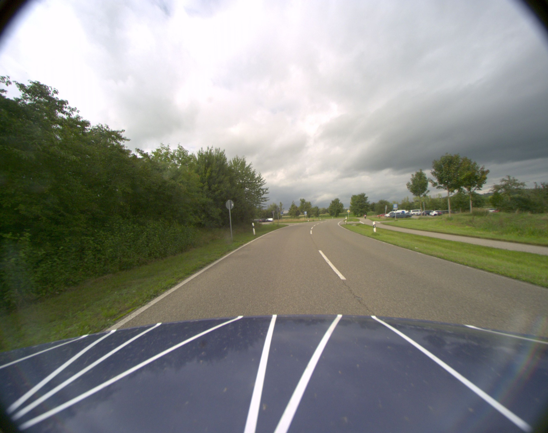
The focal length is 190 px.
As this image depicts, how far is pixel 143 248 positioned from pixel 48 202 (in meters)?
3.65

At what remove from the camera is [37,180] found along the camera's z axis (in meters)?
4.46

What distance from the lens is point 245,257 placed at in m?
8.00

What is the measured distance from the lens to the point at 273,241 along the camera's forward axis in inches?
512

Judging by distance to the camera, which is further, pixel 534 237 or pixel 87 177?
pixel 534 237

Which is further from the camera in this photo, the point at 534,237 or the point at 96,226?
the point at 534,237

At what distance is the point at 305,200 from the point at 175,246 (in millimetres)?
57567

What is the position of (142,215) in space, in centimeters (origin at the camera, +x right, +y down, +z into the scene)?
(-683, -16, 990)

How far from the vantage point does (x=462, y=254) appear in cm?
808

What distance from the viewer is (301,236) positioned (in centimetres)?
1519

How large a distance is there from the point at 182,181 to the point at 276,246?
6.64m

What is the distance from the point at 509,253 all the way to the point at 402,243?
148 inches

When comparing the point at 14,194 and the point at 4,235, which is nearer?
the point at 14,194

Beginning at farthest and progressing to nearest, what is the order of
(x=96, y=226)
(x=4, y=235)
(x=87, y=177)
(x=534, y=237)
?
(x=534, y=237)
(x=96, y=226)
(x=87, y=177)
(x=4, y=235)

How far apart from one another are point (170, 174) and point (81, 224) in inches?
236

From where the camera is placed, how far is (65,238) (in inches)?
200

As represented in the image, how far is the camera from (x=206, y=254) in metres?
8.87

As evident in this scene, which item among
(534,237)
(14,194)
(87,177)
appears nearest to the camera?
(14,194)

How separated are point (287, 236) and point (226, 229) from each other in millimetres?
6474

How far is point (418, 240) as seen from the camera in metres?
11.9

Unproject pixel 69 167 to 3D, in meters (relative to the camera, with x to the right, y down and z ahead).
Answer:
(-4.84, -1.19, 4.53)

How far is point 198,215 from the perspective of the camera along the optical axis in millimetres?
15442

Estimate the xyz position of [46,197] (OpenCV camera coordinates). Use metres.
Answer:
(-5.32, -0.49, 4.48)
